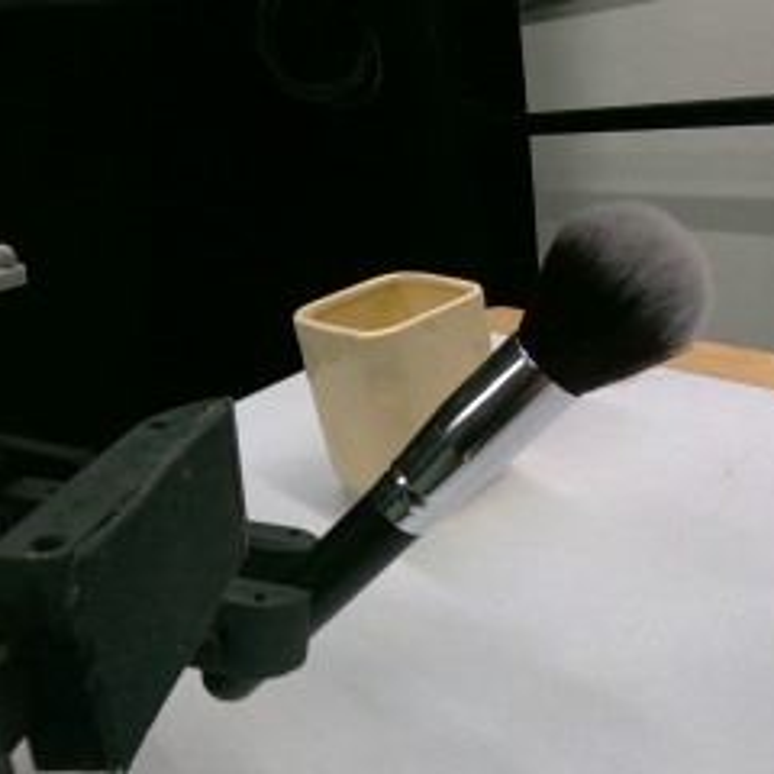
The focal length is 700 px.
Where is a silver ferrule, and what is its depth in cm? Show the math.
Location: (511, 401)
Endpoints: (436, 411), (495, 471)
Size in pixels = √((495 - 436)² + (471 - 411)²) = 84 px
Real size ≈ 1.8 cm
Distance from the camera = focal length · real size / size in pixels = 700 · 1.8 / 84 = 15.0 cm
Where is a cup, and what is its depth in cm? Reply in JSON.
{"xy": [395, 343], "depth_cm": 32.6}
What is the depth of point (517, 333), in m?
0.15
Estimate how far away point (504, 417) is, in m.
0.15
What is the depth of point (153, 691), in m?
0.07
